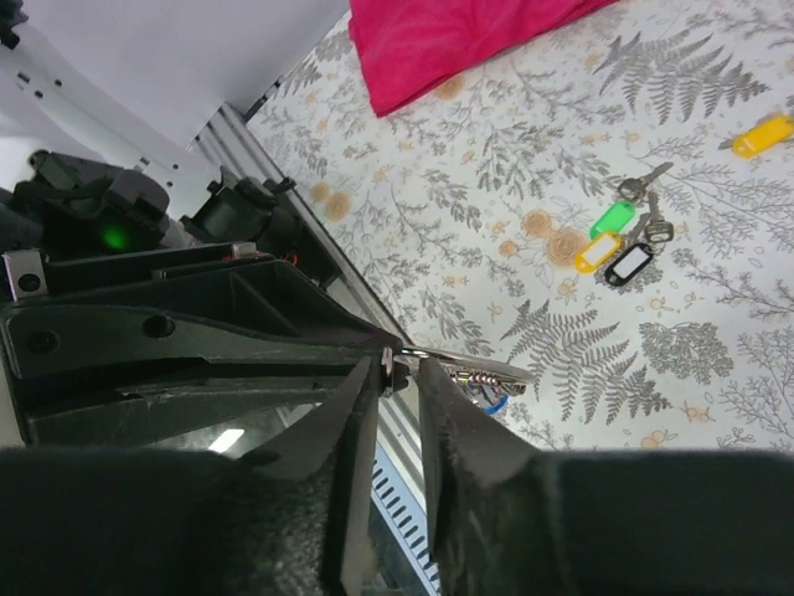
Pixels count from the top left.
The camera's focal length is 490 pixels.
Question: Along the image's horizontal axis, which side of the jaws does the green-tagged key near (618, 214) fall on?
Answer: right

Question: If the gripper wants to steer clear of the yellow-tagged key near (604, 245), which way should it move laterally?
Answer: left

